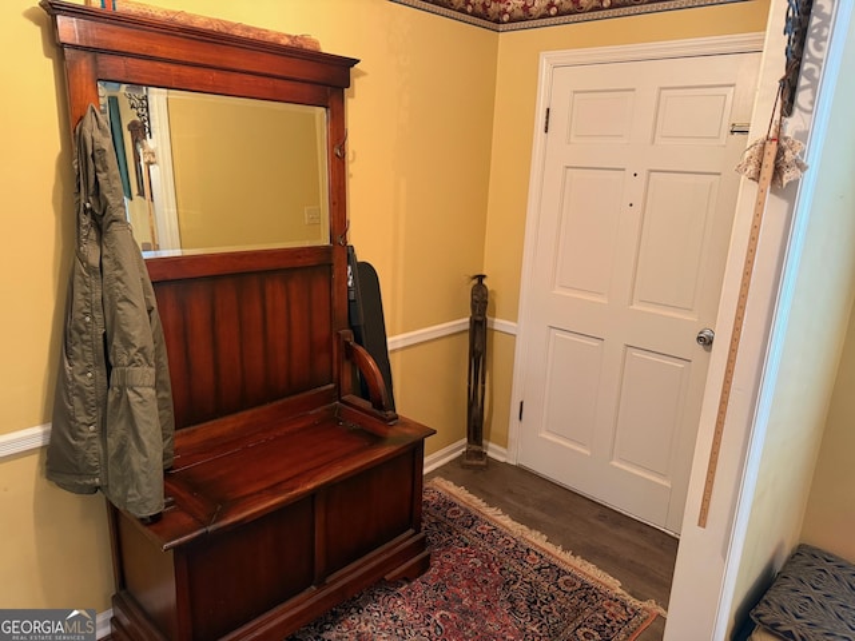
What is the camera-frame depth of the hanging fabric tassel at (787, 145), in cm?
120.4
